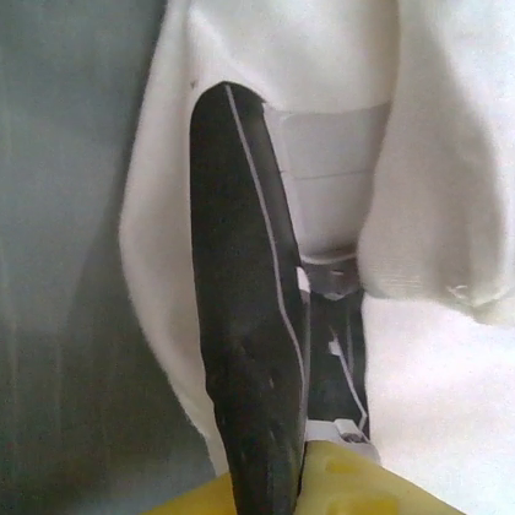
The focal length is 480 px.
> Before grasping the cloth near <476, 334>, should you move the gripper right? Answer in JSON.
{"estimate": true}
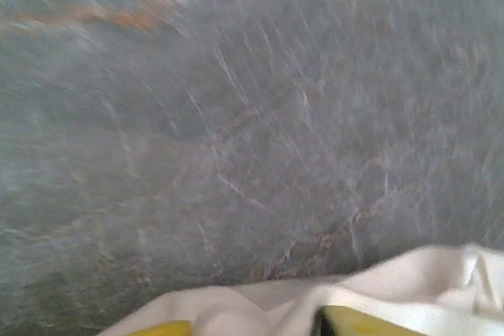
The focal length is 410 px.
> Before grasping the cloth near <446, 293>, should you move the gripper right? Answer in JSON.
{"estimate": true}
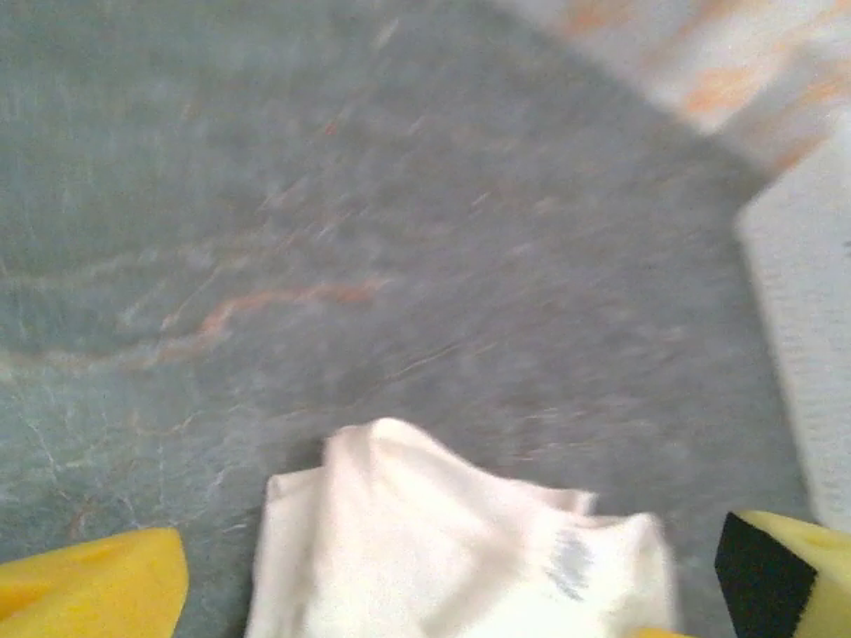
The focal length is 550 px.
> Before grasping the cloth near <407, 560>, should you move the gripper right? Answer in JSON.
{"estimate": false}
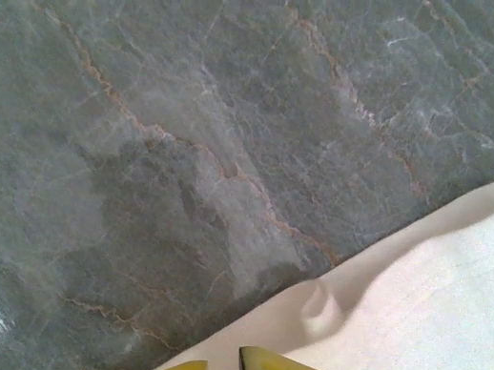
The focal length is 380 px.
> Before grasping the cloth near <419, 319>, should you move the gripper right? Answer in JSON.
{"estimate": true}
